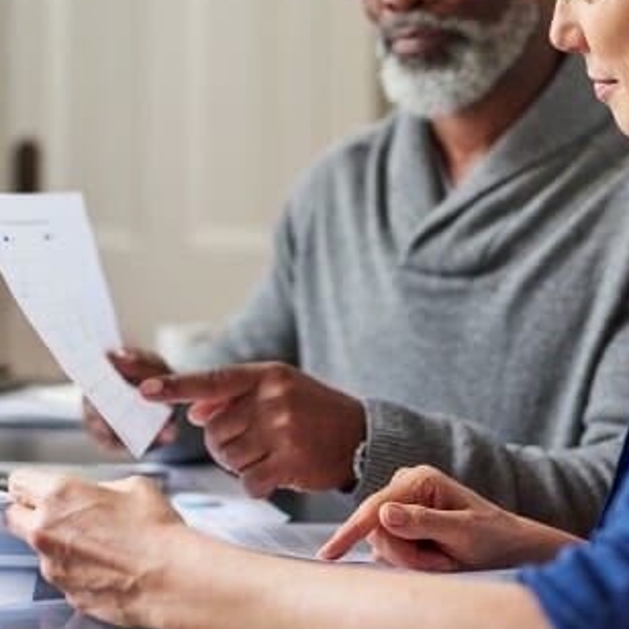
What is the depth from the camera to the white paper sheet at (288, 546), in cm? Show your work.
Edges: (221, 536), (369, 548)
Physical span parallel to the image plane: about 11.0 cm
Span in pixels = sqrt((369 - 221)^2 + (548 - 536)^2) = 148 px
Focal length: about 1390 px
Distance = focal length * physical span / span in pixels = 1390 * 11.0 / 148 = 103.3 cm
